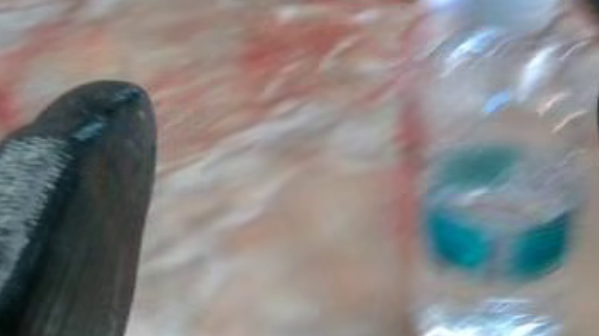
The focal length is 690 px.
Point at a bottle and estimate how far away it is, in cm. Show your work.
Position in the image: (498, 199)
Edge pixels: (424, 154), (576, 160)
Apparent size = sqrt((576 - 424)**2 + (160 - 154)**2) = 152 px
Physical size ~ 4.5 cm
Depth = focal length * physical size / apparent size = 690 * 4.5 / 152 = 20.4 cm
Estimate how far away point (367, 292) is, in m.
0.28
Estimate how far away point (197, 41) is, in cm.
59.9
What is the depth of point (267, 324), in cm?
27.0
